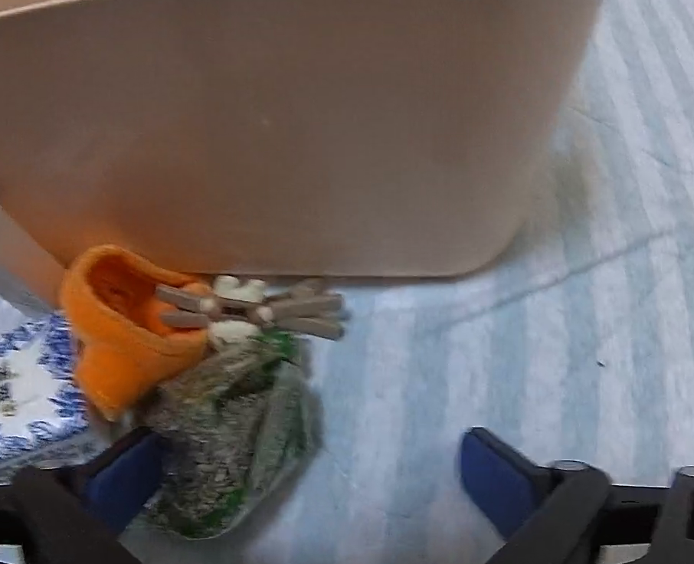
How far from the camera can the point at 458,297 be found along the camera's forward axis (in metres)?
0.184

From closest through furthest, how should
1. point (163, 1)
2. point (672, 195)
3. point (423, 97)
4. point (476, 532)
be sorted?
point (163, 1), point (423, 97), point (476, 532), point (672, 195)

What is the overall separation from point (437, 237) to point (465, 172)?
29 mm

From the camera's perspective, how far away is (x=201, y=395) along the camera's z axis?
0.484ft

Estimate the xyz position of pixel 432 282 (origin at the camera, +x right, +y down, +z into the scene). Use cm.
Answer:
(2.8, 0.0, 18.7)

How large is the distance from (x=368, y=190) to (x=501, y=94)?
0.044m

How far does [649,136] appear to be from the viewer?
223mm

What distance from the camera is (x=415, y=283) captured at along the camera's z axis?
7.38 inches

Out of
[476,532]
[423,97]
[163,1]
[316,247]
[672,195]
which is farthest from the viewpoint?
[672,195]

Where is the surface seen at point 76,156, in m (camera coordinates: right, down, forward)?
(-0.071, -0.034, 0.136)

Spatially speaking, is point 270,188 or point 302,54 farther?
point 270,188

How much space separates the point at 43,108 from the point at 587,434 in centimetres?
17.3

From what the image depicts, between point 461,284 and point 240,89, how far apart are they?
0.101 meters

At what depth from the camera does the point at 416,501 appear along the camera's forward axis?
149 millimetres

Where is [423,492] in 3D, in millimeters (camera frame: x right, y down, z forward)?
(22, 58, 150)

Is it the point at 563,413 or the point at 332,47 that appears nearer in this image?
the point at 332,47

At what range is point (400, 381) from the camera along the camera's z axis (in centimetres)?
16.9

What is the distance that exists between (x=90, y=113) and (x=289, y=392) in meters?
0.089

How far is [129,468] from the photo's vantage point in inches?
4.30

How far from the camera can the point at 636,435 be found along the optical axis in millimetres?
154

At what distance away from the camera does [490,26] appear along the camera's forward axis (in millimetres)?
103

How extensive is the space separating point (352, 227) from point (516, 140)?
53mm

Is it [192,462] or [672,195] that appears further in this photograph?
[672,195]
